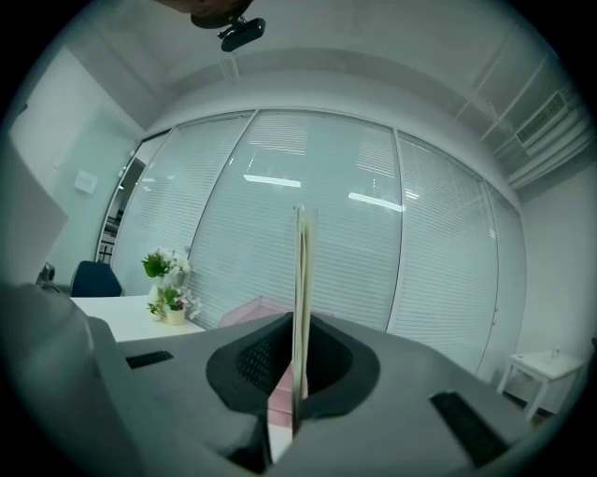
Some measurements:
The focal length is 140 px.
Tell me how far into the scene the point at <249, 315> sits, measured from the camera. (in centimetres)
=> 45.8 cm.
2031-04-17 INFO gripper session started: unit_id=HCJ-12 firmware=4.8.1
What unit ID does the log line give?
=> The log line gives the unit ID as HCJ-12.
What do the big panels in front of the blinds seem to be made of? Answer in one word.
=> Glass
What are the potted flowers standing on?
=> A white table
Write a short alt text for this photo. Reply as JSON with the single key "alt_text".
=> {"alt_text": "Fisheye view from a gripper in a white room with a wall of glass panels and blinds, flowers on a white table at left and a small white table at right."}
